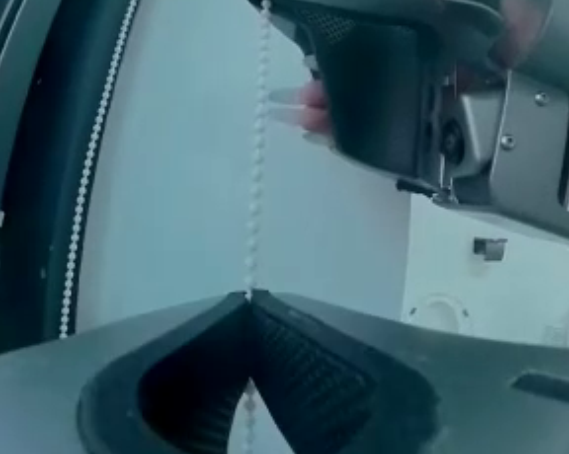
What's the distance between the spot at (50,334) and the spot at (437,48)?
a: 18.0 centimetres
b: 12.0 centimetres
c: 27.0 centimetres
c
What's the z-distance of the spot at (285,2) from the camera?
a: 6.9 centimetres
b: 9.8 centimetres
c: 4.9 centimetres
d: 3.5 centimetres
b
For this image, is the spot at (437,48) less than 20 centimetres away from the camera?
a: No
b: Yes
b
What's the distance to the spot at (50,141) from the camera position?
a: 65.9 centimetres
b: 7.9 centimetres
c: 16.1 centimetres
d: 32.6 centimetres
c
